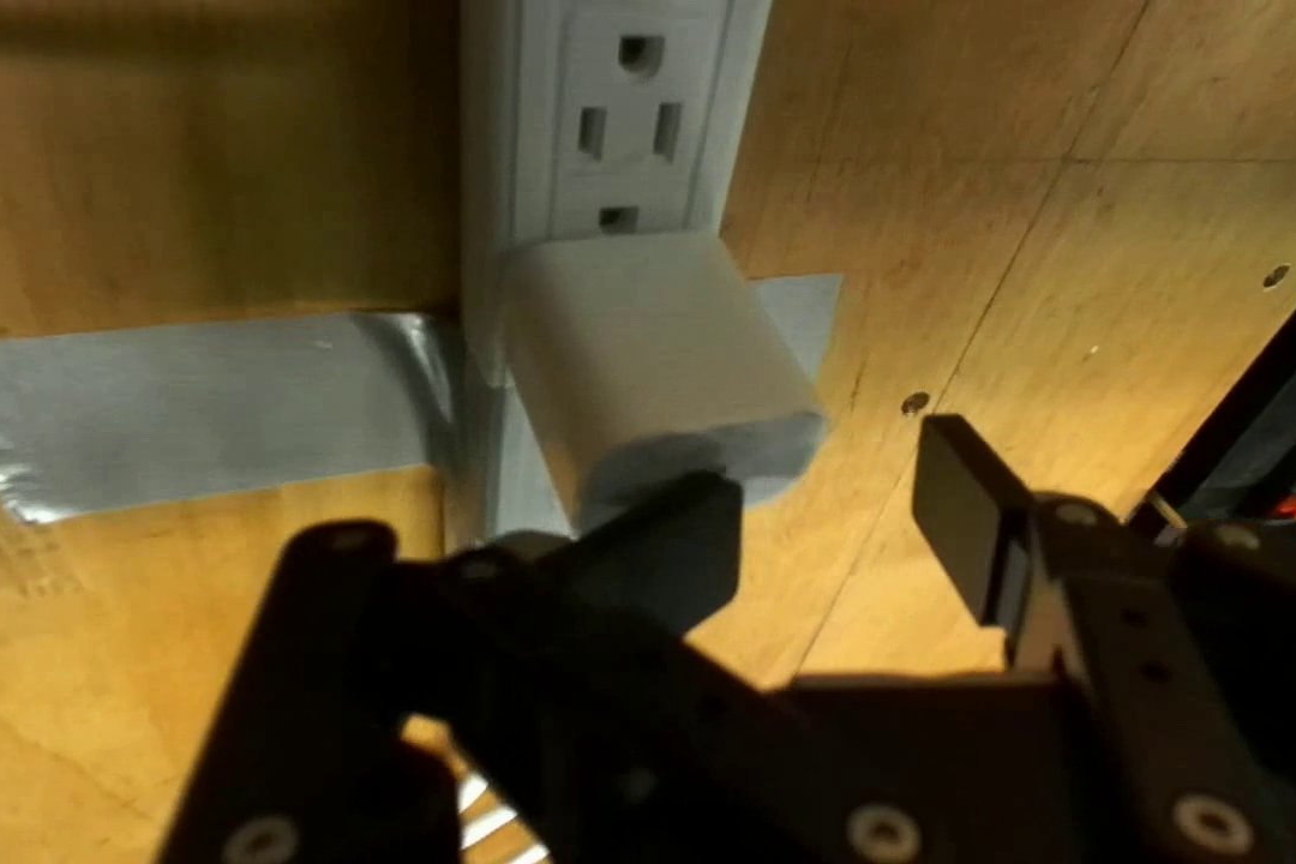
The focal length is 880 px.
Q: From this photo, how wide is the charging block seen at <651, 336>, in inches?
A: About 1.8 inches
